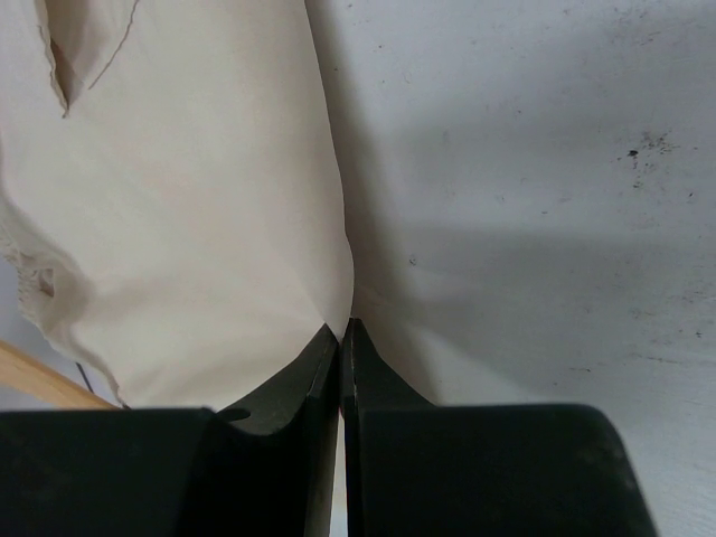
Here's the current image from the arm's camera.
What depth does the camera see the trousers at (203,190) at? I need it in inches.
7.2

What's the 3D distance the trousers at (203,190) to the table at (537,168)? I need it in inches.
5.2

From the camera, how far is pixel (323,502)? I need it in inches.
2.7

Give me the range from the camera to the table at (537,168). I need it in inches.
4.1

